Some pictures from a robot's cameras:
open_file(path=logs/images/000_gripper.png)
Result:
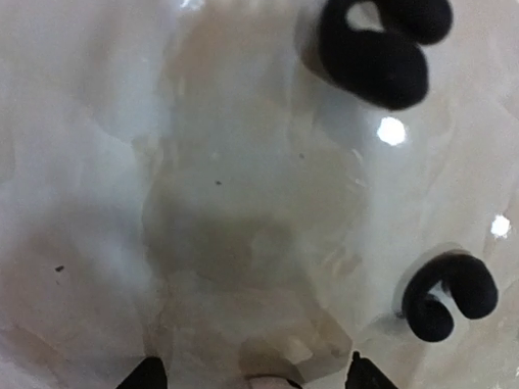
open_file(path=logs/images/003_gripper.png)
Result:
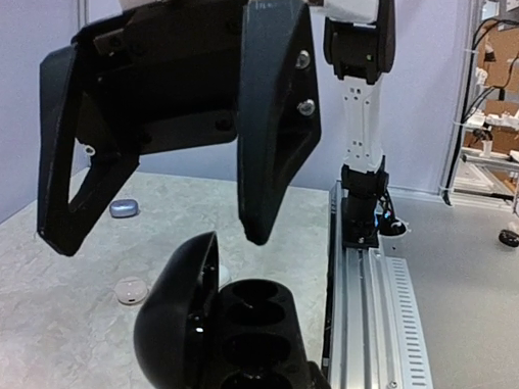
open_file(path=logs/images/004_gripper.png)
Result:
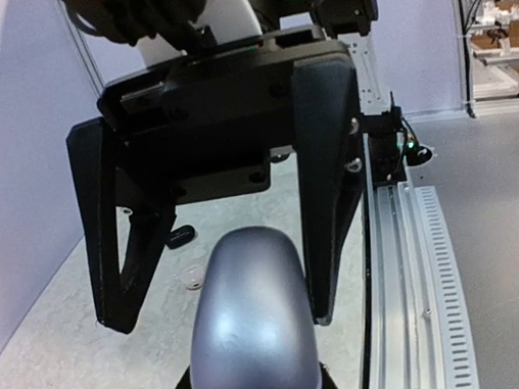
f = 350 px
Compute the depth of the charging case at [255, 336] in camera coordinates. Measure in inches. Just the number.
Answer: 2.7
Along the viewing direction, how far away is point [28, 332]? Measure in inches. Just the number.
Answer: 22.9
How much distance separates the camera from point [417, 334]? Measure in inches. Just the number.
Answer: 14.9
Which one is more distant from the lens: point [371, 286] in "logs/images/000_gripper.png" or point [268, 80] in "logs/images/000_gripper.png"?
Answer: point [371, 286] in "logs/images/000_gripper.png"
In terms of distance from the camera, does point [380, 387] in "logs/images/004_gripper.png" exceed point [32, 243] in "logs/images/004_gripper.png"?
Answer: no
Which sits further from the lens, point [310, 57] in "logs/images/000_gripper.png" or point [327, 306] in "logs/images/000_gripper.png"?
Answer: point [327, 306] in "logs/images/000_gripper.png"
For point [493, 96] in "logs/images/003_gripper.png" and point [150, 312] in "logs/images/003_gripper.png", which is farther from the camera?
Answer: point [493, 96] in "logs/images/003_gripper.png"
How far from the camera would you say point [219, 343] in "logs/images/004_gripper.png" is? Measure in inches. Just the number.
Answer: 2.6
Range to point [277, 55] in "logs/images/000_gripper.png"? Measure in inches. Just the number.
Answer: 2.4
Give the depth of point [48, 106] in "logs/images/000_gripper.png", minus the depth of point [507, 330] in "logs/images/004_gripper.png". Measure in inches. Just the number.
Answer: -10.6
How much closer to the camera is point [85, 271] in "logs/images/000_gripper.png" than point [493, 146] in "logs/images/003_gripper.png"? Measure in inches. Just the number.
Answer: 42.1
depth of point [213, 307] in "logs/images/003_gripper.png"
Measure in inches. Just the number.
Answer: 3.6
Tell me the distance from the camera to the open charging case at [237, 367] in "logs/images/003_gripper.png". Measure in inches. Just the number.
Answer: 2.8
